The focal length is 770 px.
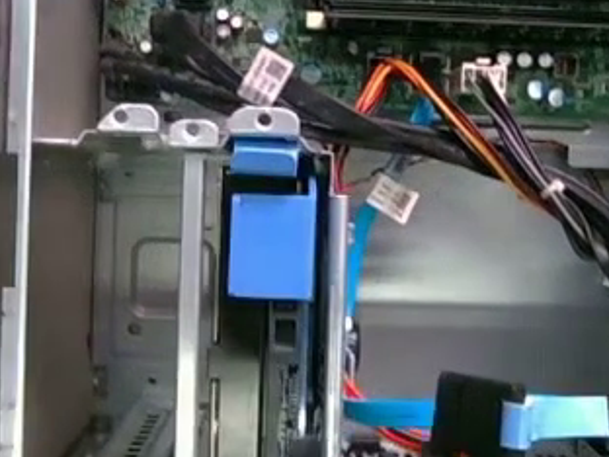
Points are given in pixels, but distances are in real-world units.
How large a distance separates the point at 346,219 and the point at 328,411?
2.02 inches

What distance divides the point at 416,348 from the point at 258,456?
0.167 m

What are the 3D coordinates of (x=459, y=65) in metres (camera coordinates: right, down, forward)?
(0.065, -0.069, 0.319)

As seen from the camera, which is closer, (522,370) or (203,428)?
(203,428)

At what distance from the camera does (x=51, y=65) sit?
261 millimetres

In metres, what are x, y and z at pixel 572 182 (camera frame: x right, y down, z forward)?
(0.101, -0.017, 0.287)

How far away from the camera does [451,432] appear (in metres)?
0.157

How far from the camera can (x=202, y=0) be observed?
32.3 centimetres

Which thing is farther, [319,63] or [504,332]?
[504,332]

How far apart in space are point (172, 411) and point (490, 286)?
15.3 centimetres

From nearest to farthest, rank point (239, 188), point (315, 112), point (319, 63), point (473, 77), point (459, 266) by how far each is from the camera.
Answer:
point (239, 188)
point (315, 112)
point (473, 77)
point (319, 63)
point (459, 266)

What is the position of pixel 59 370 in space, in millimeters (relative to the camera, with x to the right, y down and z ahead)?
(-90, 52, 292)

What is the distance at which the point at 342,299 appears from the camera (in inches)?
8.31

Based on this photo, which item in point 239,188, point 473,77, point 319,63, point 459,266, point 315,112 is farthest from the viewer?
point 459,266

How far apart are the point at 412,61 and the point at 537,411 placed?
0.205 m

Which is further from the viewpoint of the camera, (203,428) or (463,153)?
(463,153)

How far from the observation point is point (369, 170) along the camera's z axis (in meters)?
0.296

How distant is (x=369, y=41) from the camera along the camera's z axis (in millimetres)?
330

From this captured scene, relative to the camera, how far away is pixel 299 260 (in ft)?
0.648

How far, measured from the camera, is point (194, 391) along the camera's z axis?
0.663 feet

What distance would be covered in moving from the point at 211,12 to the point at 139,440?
0.582ft

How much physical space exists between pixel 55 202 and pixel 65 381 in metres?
0.068

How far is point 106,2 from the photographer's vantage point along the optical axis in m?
0.328
